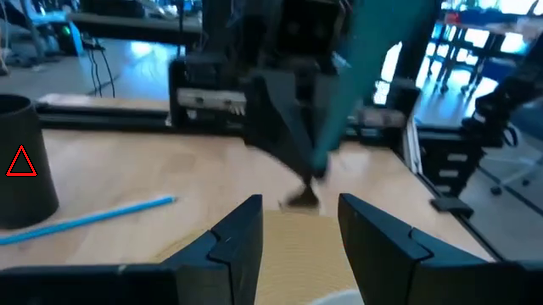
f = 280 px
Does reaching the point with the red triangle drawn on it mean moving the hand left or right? Left.
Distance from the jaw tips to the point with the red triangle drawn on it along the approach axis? 15.4 centimetres.
